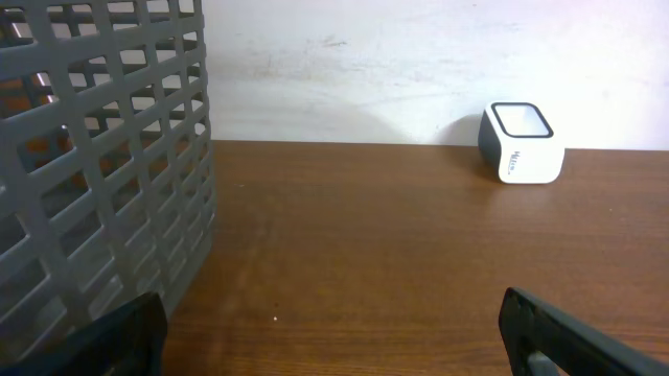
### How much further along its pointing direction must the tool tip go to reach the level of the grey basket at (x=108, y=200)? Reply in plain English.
0.089 m from the fingertips.

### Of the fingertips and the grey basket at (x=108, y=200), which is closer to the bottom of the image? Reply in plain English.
The fingertips are nearer the bottom of the image than the grey basket at (x=108, y=200).

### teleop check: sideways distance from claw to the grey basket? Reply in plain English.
I'd say 0.121 m left.

